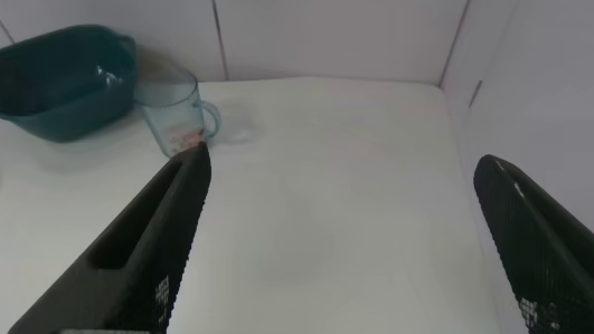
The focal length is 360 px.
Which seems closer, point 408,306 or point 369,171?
point 408,306

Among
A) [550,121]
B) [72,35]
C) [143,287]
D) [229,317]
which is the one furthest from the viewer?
[72,35]

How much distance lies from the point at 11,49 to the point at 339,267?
0.622 metres

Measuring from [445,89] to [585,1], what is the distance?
1.085ft

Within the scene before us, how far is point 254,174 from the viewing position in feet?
1.745

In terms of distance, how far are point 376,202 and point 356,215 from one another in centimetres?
3.7

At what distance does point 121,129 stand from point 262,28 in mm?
286

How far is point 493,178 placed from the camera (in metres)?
0.112

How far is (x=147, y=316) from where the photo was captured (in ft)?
0.263

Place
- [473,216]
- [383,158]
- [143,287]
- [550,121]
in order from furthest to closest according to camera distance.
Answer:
[383,158], [473,216], [550,121], [143,287]

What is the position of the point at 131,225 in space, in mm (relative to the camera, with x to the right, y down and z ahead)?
(-40, 14, 89)

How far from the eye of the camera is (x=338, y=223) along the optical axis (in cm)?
47.5

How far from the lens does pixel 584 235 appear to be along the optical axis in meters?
0.081

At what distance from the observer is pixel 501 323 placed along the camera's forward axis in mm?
383

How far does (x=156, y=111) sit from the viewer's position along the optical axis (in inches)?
18.56

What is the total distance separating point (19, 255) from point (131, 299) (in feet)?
1.613

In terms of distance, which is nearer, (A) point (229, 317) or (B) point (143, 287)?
(B) point (143, 287)

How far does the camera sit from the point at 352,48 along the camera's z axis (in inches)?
25.18

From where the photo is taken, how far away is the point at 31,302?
0.411m

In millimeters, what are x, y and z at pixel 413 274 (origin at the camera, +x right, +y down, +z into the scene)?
(141, 129, 428)

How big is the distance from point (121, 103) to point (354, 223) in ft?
1.366

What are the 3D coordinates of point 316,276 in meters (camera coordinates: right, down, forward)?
(0.023, 0.130, 0.427)

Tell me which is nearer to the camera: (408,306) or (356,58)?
(408,306)
